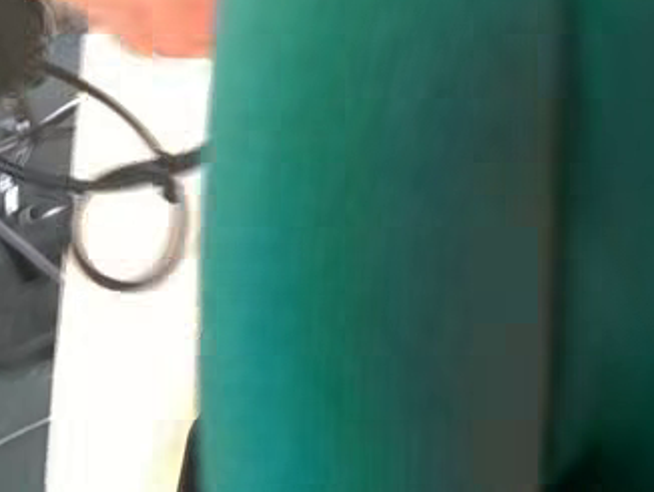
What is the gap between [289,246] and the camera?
5.5 centimetres

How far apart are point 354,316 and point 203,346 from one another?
1.4 cm

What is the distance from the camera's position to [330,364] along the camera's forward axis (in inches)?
2.09

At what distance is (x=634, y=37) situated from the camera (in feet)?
0.178

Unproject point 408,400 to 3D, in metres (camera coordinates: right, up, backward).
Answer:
(0.006, -0.010, -0.055)

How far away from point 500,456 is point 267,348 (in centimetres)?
1.9

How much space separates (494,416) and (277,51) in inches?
1.23

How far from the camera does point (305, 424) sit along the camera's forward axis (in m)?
0.054

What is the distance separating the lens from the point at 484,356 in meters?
0.056

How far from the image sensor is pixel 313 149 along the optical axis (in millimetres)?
58

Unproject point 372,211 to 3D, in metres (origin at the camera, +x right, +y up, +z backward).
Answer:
(0.003, 0.002, -0.055)

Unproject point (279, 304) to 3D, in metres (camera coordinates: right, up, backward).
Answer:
(-0.003, -0.004, -0.054)

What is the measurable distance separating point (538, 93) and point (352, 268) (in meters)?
0.019

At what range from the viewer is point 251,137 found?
6.0 cm

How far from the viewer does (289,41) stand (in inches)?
2.29

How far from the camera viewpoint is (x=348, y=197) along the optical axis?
56 millimetres
